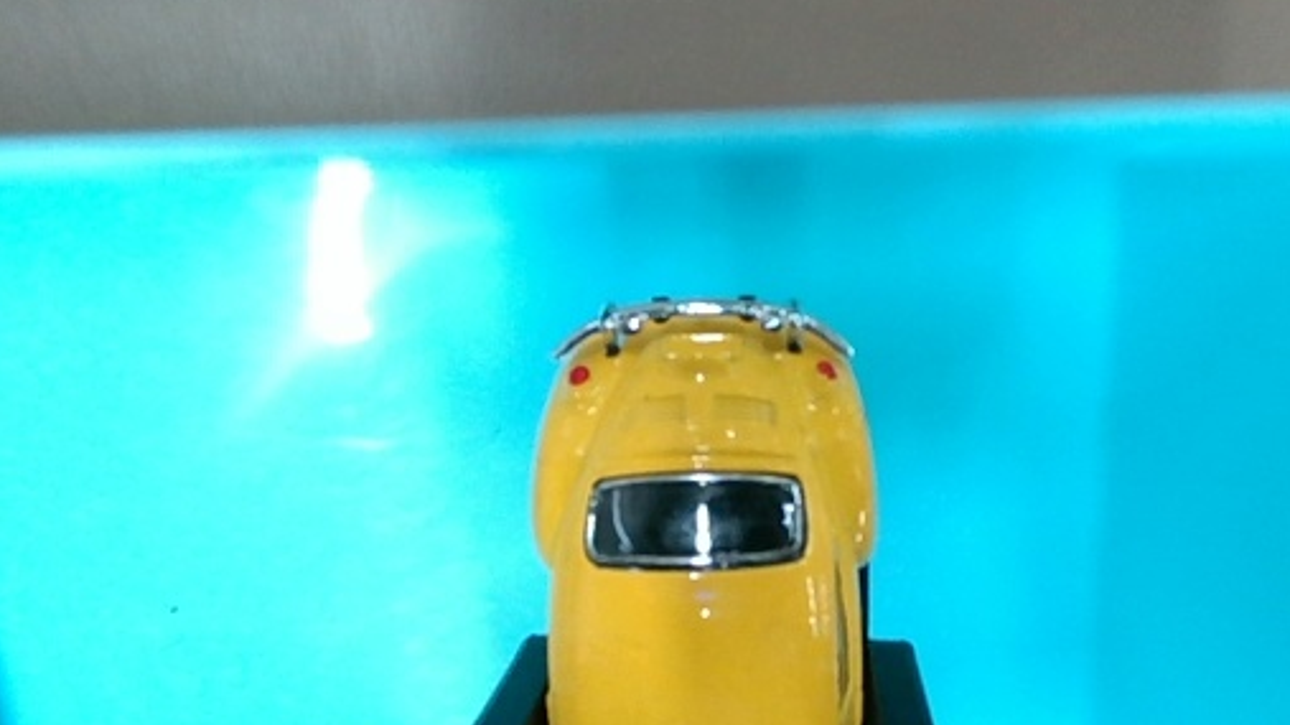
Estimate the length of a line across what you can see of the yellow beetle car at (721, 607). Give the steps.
Real span ≈ 3.9 cm
Edges: (553, 607), (861, 607)
Apparent span = 861 − 553 = 308 px
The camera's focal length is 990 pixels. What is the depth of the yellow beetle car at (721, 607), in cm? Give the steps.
Depth = focal length × real span ÷ apparent span = 990 × 3.9 ÷ 308 = 12.5 cm
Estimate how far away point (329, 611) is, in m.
0.217
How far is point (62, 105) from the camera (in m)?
0.180
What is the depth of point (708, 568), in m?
0.119
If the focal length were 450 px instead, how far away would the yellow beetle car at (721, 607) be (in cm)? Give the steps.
Depth = focal length × real span ÷ apparent span = 450 × 3.9 ÷ 308 = 5.7 cm
